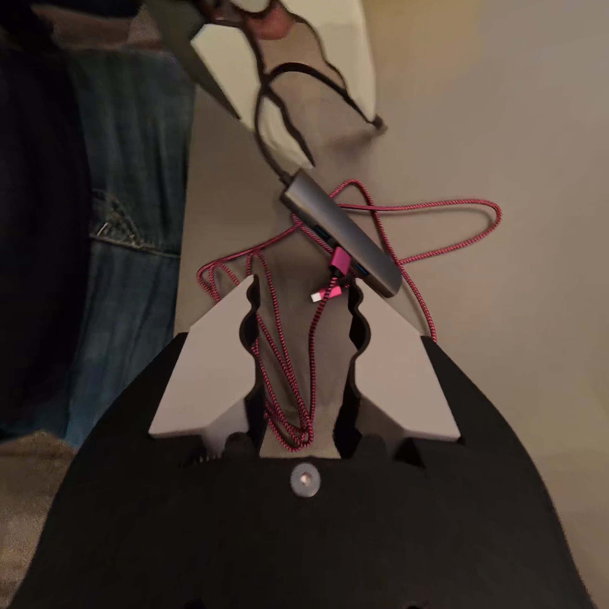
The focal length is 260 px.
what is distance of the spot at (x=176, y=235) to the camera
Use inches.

11.4in

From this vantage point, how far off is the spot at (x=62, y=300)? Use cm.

21.7cm

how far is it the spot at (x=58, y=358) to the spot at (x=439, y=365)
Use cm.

30.7cm

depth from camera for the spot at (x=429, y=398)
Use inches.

2.7in

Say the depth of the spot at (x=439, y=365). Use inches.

3.1in

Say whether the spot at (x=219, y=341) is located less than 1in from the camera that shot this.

no

